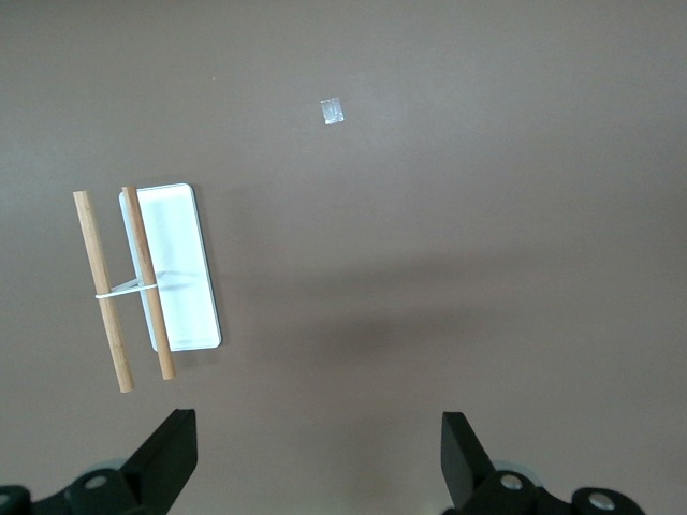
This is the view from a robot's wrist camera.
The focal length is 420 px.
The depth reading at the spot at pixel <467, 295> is 22 inches.
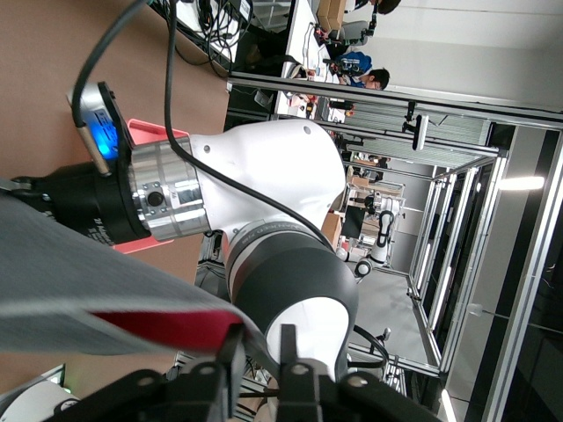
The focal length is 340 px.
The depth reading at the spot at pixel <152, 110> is 38 inches.
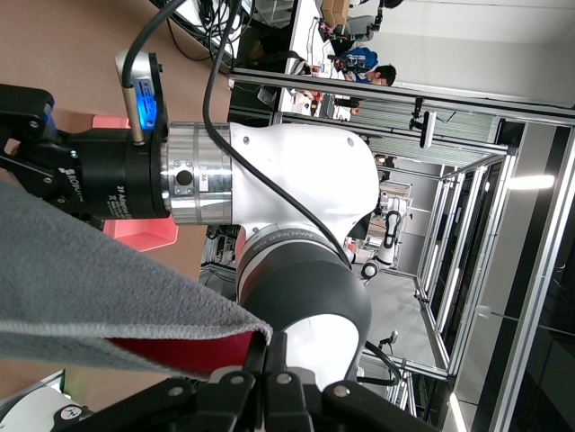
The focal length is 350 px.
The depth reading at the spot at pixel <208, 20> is 43 inches.
